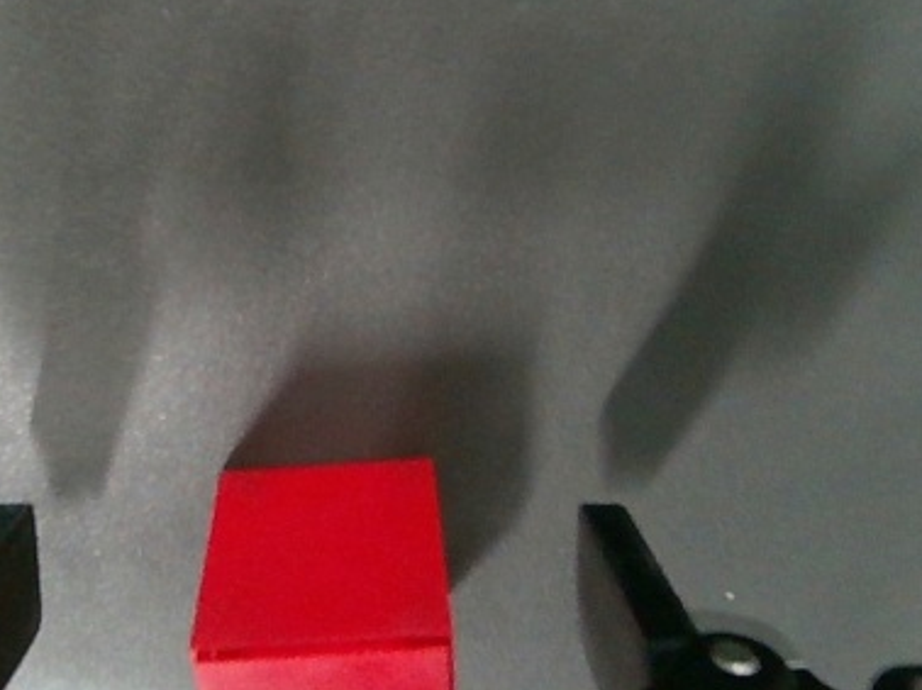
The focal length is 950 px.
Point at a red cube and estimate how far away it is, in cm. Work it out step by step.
Position in the image: (325, 608)
Edges: (193, 635), (449, 623)
Apparent span = √((449 − 193)² + (635 − 623)²) = 256 px
Actual span ≈ 3.3 cm
Distance from the camera = focal length × actual span ÷ apparent span = 950 × 3.3 ÷ 256 = 12.2 cm
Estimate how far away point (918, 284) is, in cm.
13.9
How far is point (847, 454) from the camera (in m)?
0.152
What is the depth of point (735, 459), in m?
0.152
